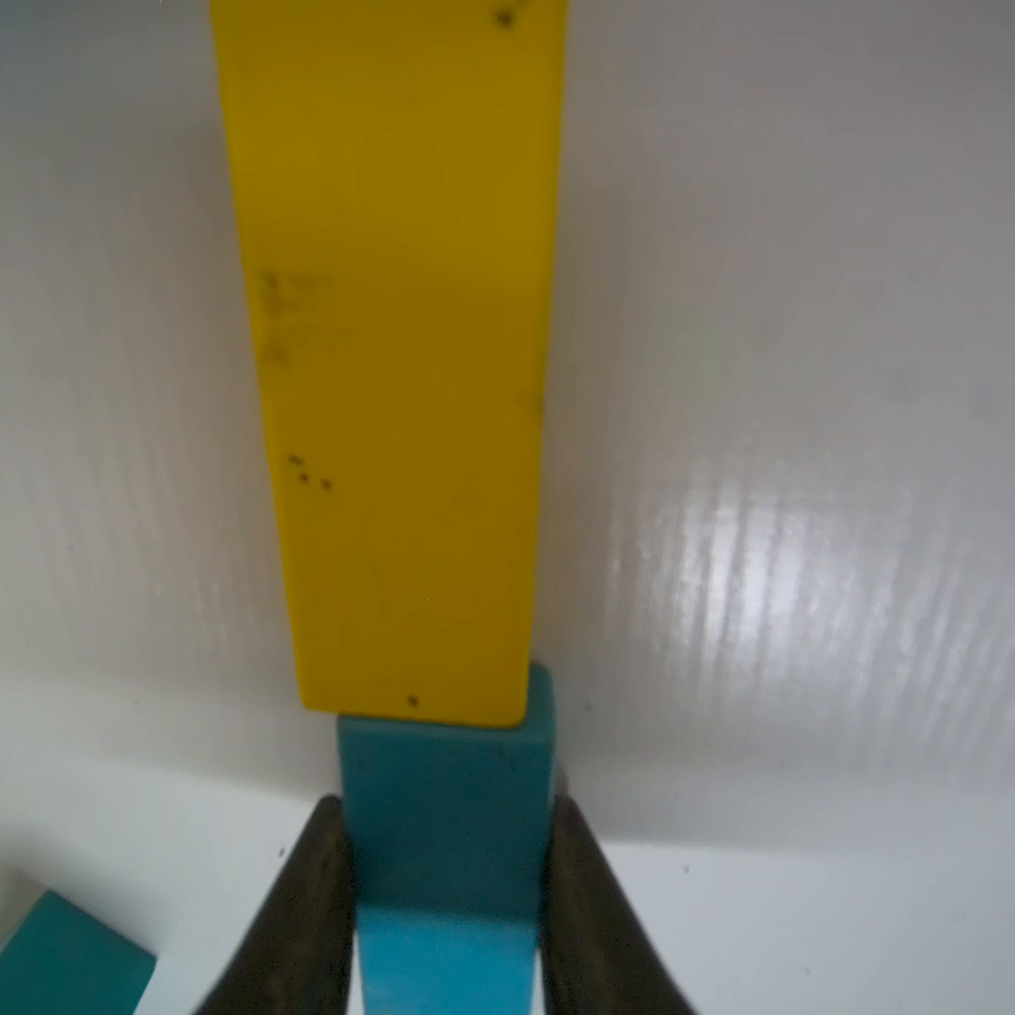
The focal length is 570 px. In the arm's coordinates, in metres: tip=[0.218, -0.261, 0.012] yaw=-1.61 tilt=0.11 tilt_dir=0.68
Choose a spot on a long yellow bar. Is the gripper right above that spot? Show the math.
Long yellow bar: at (390, 449)
Where the gripper would land: (448, 825)
Offset right in the picture: about -0.005 m
Offset up in the picture: about 0.065 m
Picture right, in the arm's axes = (cos(yaw), sin(yaw)) = (cos(-1.61), sin(-1.61)) = (-0.039, -0.999)
Picture up, in the arm's axes = (-sin(yaw), cos(yaw)) = (0.999, -0.039)
Move = offset right * picture right + offset up * picture up = -0.005 * (-0.039, -0.999) + 0.065 * (0.999, -0.039) = (0.065, 0.002) m
Goal = tip + move = (0.218, -0.261) + (0.065, 0.002) = (0.283, -0.259) m
Distance to move = sqrt(0.065^2 + 0.002^2) = 0.065 m
Lined up (within 0.02 m)? 0.065 >= 0.02, so no
